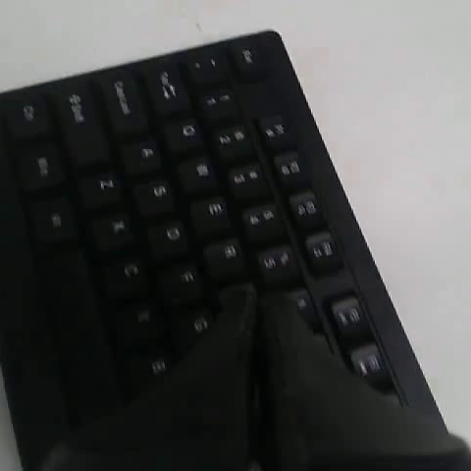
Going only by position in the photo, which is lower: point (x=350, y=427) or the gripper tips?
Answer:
Point (x=350, y=427) is lower in the photo.
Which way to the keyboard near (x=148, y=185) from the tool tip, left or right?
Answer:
The answer is left.
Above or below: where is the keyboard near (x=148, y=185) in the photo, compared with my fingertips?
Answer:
The keyboard near (x=148, y=185) appears above the fingertips in the photo.
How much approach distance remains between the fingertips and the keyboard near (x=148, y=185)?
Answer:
It's 86 millimeters.
